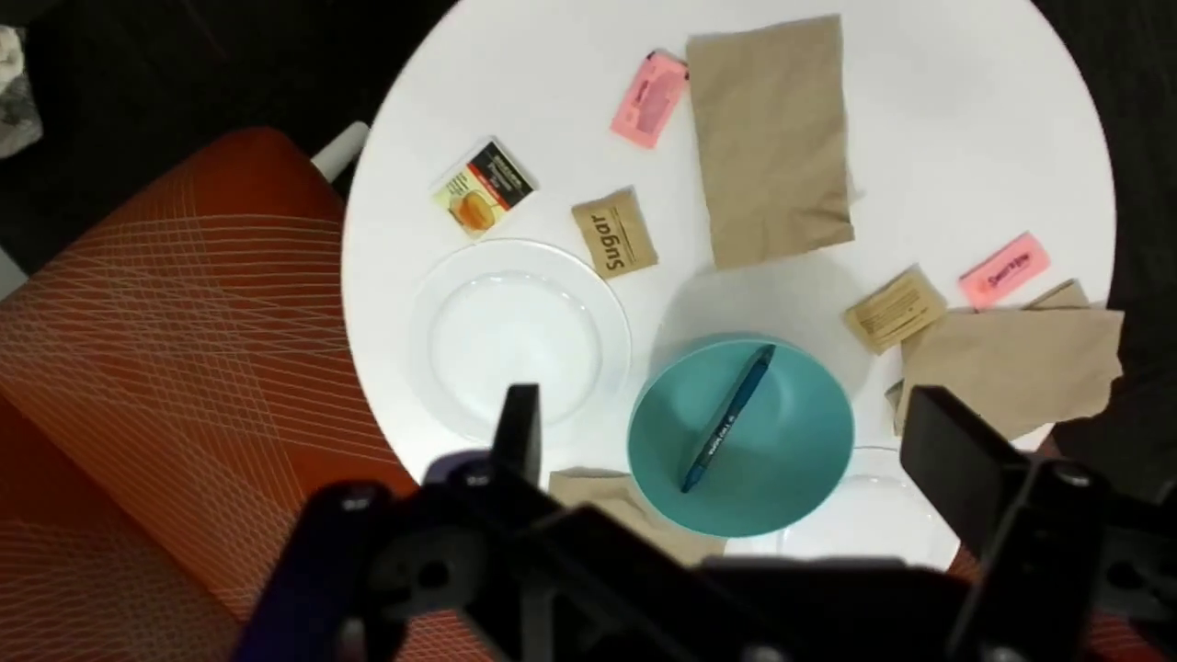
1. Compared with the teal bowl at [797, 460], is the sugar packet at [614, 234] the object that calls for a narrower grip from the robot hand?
yes
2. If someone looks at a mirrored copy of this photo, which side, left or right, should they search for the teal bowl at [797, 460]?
left
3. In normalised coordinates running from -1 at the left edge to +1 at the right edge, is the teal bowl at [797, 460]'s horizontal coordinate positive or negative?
positive
